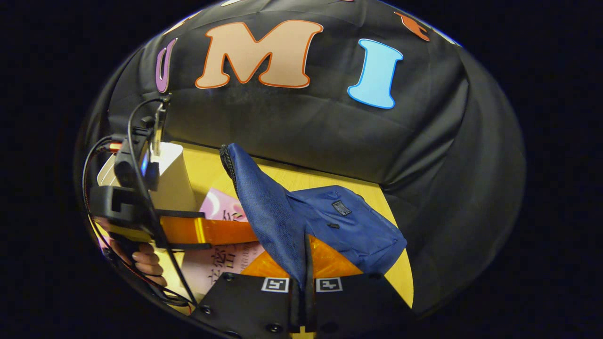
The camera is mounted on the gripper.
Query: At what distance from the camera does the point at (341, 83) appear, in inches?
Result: 14.9 inches
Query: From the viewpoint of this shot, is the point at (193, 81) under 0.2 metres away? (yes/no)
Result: no
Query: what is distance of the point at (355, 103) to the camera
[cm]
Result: 41.3 centimetres
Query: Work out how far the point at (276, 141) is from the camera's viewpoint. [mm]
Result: 516 millimetres
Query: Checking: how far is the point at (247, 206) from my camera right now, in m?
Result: 0.126 metres
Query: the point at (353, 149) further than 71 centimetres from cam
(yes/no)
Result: no
